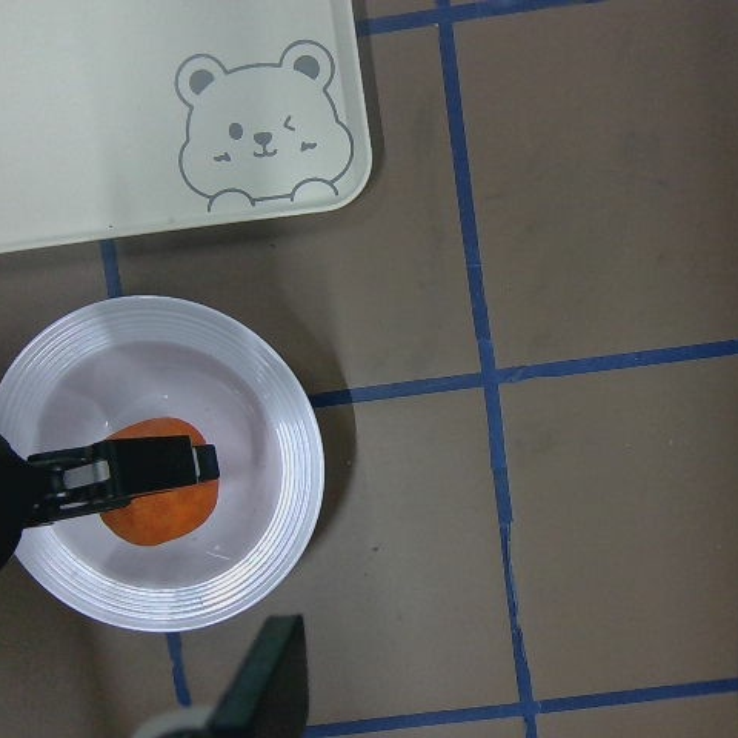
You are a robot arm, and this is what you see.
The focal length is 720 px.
Prompt: Which horizontal direction should the plate at column 122, row 362 be moved so that it is in the centre of the image, not off to one side?
Response: right

Prompt: Is the tray at column 143, row 116 more than 30 centimetres distant from the gripper fingertips along a straight line? Reply YES or NO.
Response: YES

Prompt: Where is the tray at column 143, row 116 vertically in the frame compared to the plate at column 122, row 362, up or down?
Response: up

